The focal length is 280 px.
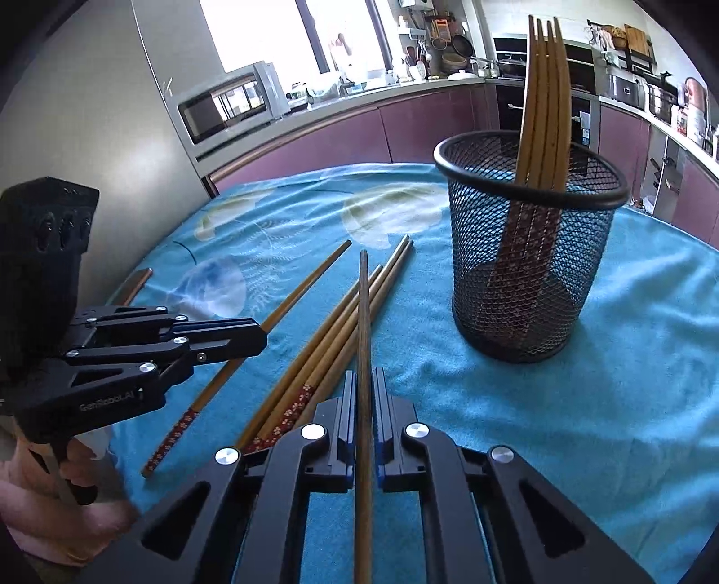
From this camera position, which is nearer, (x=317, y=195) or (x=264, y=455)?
(x=264, y=455)

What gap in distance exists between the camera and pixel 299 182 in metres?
0.388

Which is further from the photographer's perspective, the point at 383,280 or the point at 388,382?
the point at 383,280

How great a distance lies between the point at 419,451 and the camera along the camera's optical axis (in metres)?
0.072

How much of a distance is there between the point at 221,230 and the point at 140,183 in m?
0.282

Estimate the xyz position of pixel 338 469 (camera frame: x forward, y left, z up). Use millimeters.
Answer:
(68, 6, -44)

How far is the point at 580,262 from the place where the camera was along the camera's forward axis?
0.082 meters

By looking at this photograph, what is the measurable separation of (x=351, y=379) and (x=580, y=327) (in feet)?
0.460

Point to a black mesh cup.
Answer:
[530,269]

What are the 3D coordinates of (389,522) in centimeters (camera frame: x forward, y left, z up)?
(9.5, -1.3, -9.3)

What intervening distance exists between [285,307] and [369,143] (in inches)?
39.01

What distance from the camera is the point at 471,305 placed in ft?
0.439

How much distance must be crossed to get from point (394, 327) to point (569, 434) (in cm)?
12.0

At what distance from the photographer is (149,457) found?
13.7 centimetres

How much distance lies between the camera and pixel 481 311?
129mm

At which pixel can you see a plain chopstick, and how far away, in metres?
(364,314), 0.148 metres

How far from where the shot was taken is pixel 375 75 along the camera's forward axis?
1.367 m

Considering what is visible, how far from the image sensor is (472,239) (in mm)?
106

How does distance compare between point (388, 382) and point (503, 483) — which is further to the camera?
point (388, 382)
